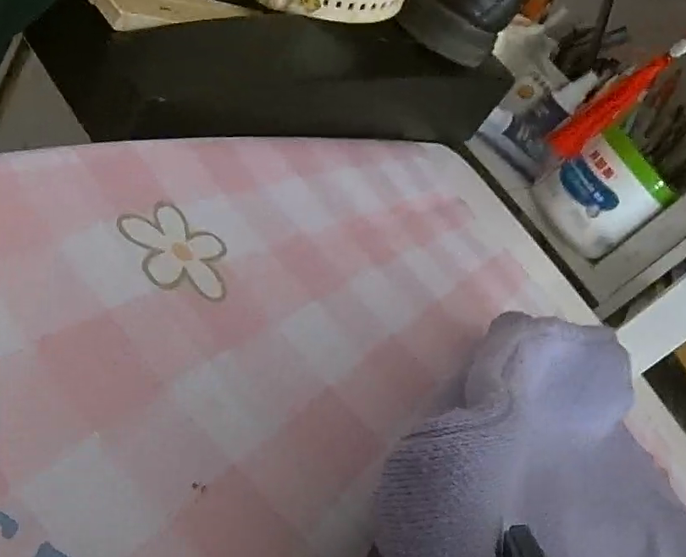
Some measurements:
Input: Which object lies further away from the lens, the surface at [80, 168] or the surface at [227, 157]?
Output: the surface at [227, 157]
Input: From this vantage point, how far off is the surface at [192, 376]? Answer in centimetres.
Output: about 16.4 centimeters
Input: Range to the surface at [155, 199]? Answer in centimetres.
Output: about 20.3 centimeters
Input: depth from camera for the surface at [252, 15]
Answer in centimetres.
Output: about 29.8 centimeters
Input: Distance of the surface at [373, 350] from the lens? Answer in centimetres.
Output: about 22.7 centimeters
Input: From where this photo was taken, how far away is the surface at [98, 172]? Answer in centimetres.
Output: about 19.2 centimeters
Input: The surface at [80, 168] and the surface at [252, 15]: distance? Answer in centimetres.
Output: about 15.0 centimeters
